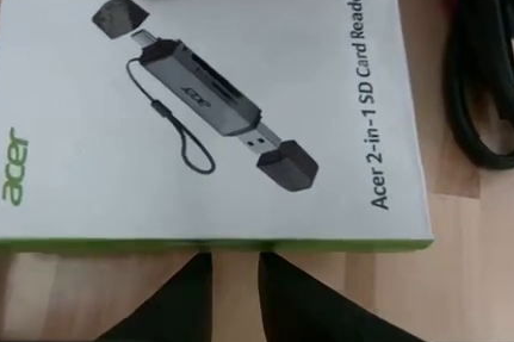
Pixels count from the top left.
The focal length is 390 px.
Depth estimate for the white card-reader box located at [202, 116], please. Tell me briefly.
It's about 100 mm away.
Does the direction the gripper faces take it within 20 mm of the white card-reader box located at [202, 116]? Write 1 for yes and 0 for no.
0
